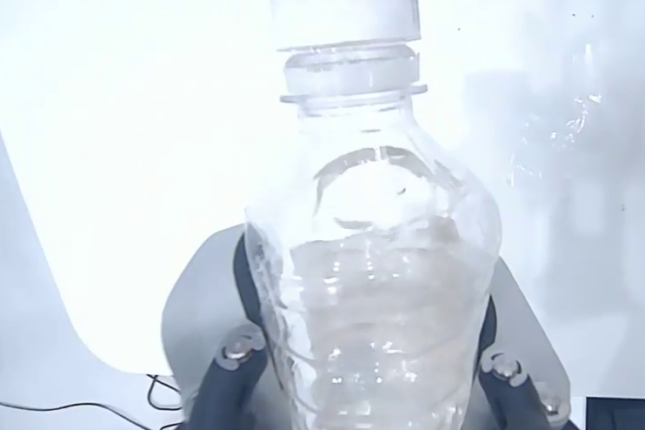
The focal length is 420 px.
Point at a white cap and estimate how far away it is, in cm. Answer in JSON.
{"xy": [368, 3], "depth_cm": 8.4}
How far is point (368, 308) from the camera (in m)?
0.085
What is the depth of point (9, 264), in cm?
121.1
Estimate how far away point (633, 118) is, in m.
0.197
